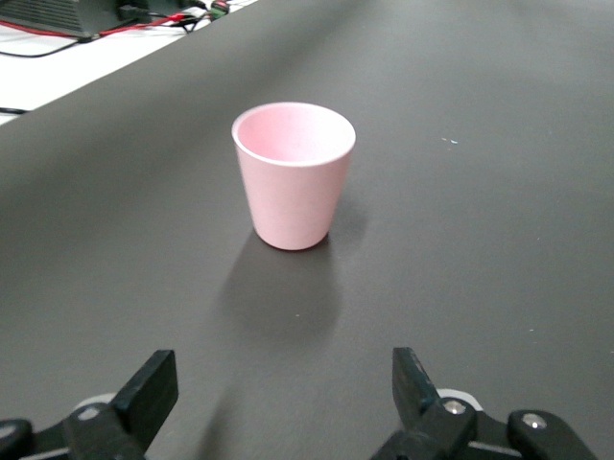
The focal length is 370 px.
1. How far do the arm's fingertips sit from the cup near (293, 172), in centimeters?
Approximately 10.6 centimeters.
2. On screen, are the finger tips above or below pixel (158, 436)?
Above.
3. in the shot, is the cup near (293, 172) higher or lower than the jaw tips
Higher.
